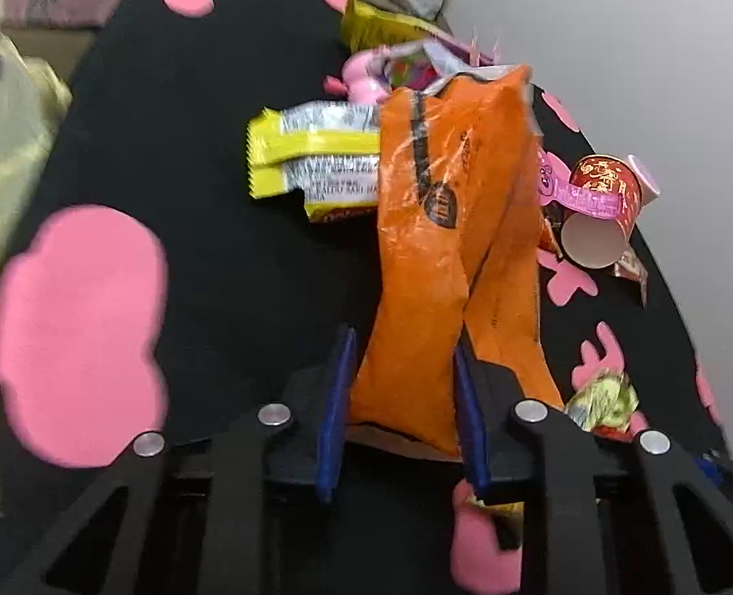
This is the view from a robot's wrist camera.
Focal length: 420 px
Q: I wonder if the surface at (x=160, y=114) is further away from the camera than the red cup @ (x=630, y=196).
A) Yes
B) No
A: B
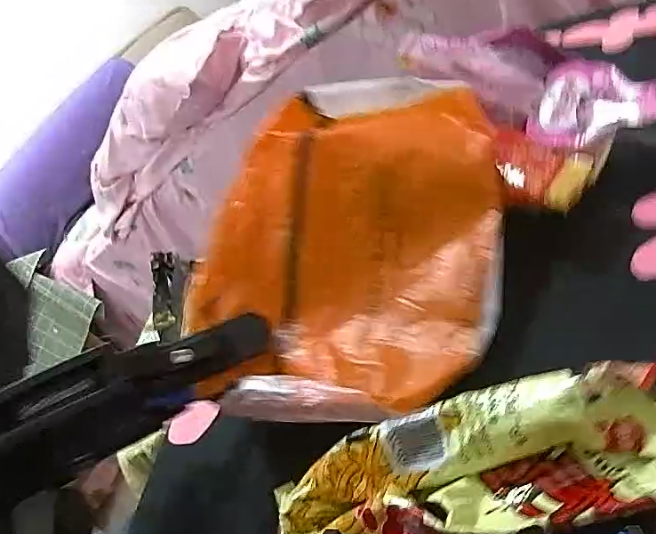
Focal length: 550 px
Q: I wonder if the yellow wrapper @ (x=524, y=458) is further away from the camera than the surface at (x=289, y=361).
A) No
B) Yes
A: A
